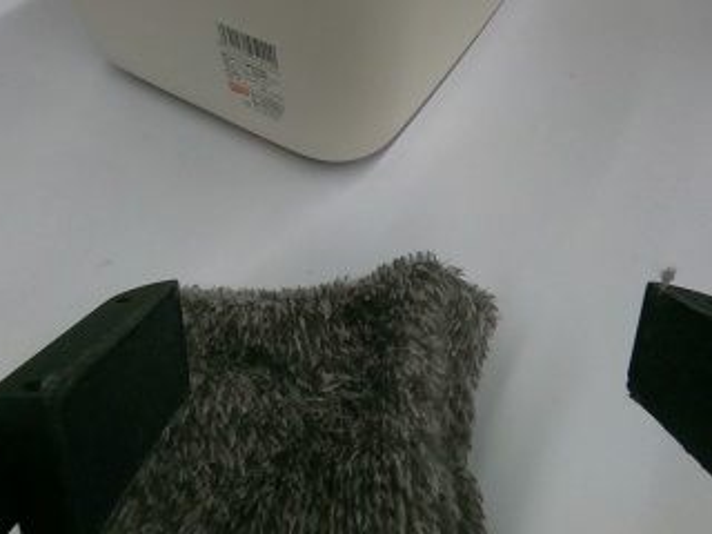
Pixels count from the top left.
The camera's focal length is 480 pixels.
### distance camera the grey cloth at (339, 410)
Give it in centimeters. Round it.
~13cm

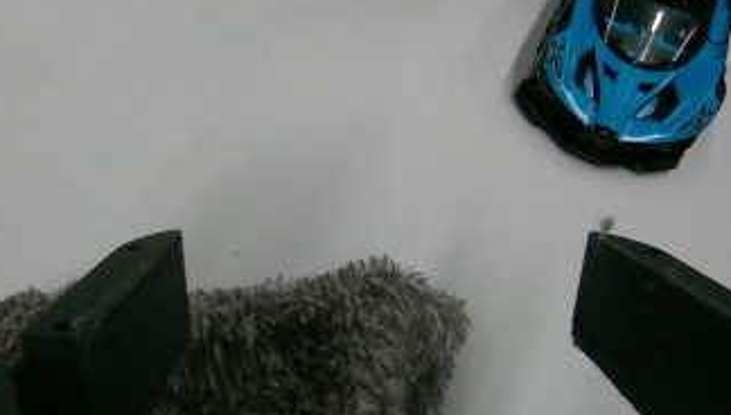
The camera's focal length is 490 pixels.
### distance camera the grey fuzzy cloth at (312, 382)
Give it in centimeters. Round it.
~10cm

